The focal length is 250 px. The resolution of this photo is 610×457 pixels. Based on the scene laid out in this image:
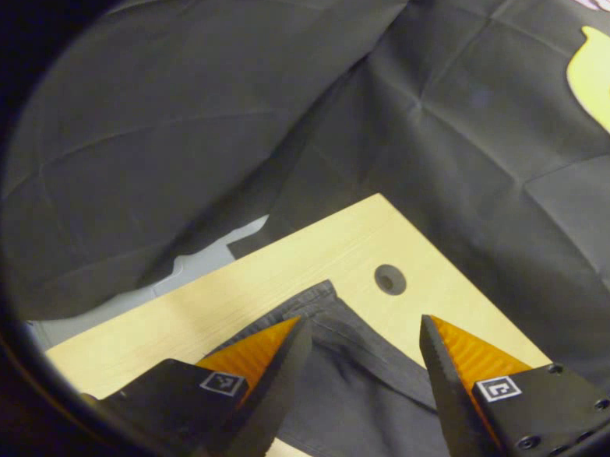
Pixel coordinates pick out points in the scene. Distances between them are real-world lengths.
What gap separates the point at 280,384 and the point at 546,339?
34.58 inches

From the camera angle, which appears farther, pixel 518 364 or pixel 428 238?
pixel 428 238

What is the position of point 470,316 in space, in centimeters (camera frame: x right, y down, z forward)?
(31.8, 21.1, 39.0)

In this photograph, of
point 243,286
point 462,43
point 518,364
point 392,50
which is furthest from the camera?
point 392,50

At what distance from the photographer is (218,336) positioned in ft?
0.895

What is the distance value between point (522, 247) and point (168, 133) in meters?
1.068

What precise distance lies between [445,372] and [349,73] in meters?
0.994

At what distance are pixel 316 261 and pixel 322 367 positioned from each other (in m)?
0.187

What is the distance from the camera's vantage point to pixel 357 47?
635mm

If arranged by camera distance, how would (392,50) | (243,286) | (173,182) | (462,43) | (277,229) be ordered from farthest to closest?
(277,229)
(173,182)
(392,50)
(462,43)
(243,286)

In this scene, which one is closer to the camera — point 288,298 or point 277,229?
point 288,298

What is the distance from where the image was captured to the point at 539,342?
0.445 meters

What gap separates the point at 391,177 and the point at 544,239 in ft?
1.709

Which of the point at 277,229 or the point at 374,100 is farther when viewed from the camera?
the point at 277,229

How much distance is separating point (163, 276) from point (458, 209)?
55.39 inches

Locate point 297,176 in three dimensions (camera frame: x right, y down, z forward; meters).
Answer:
(-0.040, -0.282, 1.177)

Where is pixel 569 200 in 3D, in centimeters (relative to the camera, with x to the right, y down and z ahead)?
(60.7, -6.8, 32.9)

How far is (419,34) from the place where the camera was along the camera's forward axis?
1.579ft

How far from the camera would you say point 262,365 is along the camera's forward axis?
8.9 cm

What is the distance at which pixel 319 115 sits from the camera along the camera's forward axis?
3.062 feet

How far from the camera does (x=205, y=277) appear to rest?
320 mm

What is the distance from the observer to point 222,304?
0.304m

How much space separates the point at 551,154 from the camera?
33.8 cm
